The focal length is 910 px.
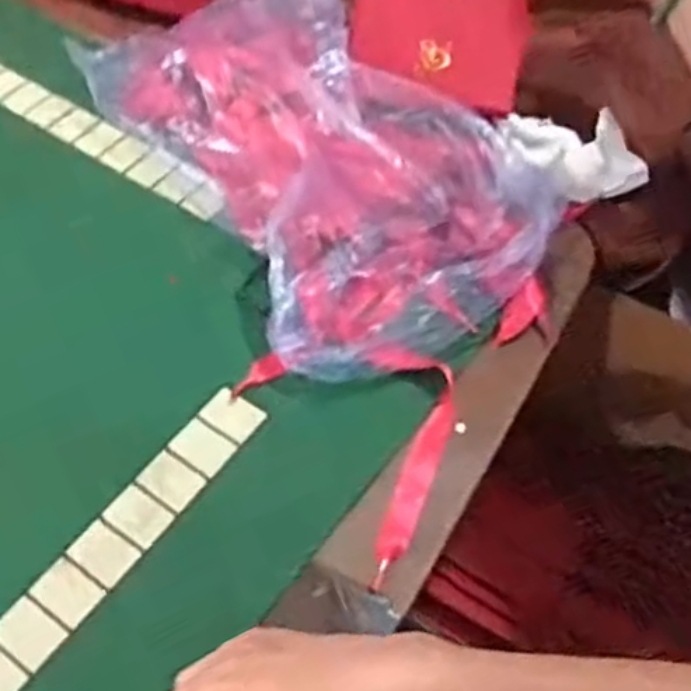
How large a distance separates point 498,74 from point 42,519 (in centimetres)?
49.1

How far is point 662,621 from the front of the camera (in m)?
0.904

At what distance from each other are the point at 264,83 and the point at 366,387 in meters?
0.282

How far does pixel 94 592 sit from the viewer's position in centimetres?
54.1

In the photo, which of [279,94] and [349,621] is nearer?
[349,621]

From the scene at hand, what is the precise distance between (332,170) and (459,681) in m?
0.424

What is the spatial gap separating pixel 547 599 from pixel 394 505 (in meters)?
0.417

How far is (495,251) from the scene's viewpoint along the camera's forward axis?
26.11 inches

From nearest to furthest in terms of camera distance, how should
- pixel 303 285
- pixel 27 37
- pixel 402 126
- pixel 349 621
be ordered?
pixel 349 621, pixel 303 285, pixel 402 126, pixel 27 37

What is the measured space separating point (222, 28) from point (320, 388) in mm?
361

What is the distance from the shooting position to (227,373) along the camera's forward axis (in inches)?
24.48

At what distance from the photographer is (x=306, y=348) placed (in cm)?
61.8

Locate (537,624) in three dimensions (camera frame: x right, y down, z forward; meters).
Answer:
(0.195, 0.283, 0.934)

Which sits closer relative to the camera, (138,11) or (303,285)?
(303,285)

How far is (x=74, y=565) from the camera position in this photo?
547 mm

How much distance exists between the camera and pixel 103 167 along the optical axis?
74.4cm

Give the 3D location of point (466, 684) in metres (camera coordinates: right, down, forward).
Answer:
(0.052, 0.146, 0.396)

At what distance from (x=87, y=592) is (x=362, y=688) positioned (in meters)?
0.218

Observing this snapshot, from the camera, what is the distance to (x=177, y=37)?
79.7 cm

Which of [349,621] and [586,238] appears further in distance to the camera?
[586,238]

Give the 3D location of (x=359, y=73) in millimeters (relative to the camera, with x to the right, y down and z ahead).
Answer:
(11, -215, 715)

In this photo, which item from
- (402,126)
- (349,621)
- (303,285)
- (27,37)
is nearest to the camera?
(349,621)

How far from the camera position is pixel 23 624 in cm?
52.6
